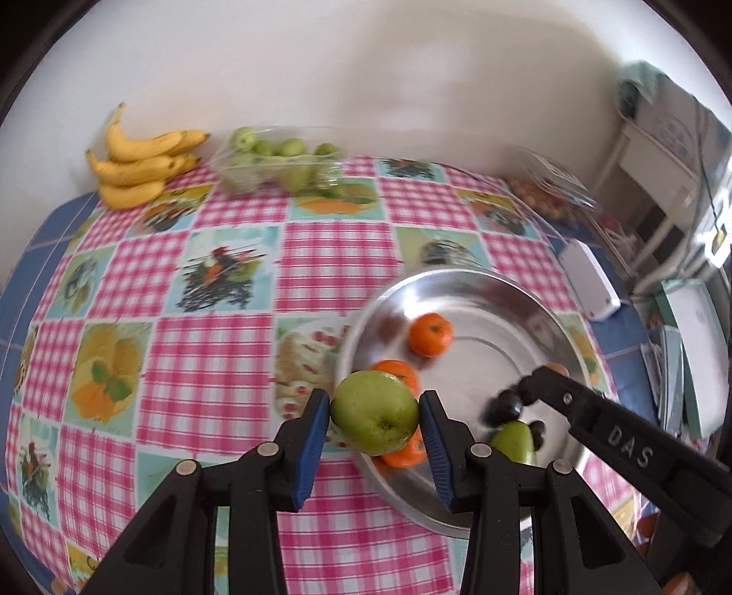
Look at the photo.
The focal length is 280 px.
Cropping away the half of the image without the green fruit at x=514, y=440, which half would be kept, right or left?
Answer: right
Would a camera move just long enough to touch the green fruit at x=514, y=440 be too short to touch the green apple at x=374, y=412?
Answer: no
From the camera's view, the space between the green apple and the green fruit at x=514, y=440 lies on which side of the green fruit at x=514, y=440, left or right?
Answer: left
If the green apple and the green fruit at x=514, y=440 were lined up directly in front of the lens without changing how far each is from it, which would stay fully visible, the green fruit at x=514, y=440 or the green apple?
Answer: the green apple
